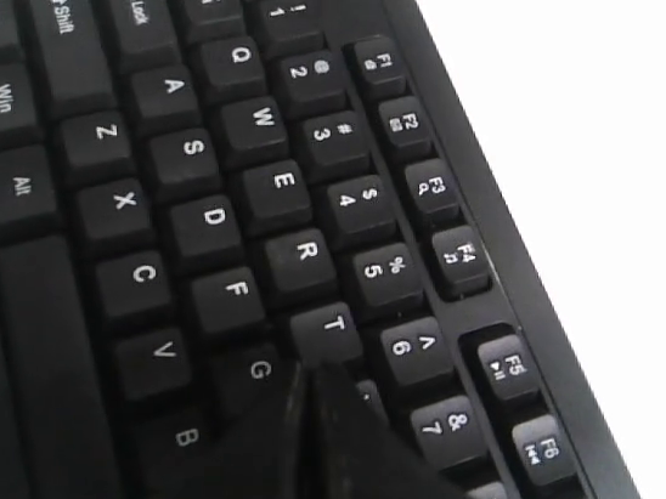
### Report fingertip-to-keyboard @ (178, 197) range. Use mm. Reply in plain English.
The distance from the fingertips to the keyboard @ (178, 197) is 63mm.

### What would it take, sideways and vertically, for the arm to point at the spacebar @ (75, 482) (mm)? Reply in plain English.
To aim the arm at the spacebar @ (75, 482), jog it 47mm to the left and 10mm down.

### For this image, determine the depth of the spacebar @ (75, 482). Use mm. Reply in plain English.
The depth at the spacebar @ (75, 482) is 122mm.

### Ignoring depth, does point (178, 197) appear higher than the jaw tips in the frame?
Yes.

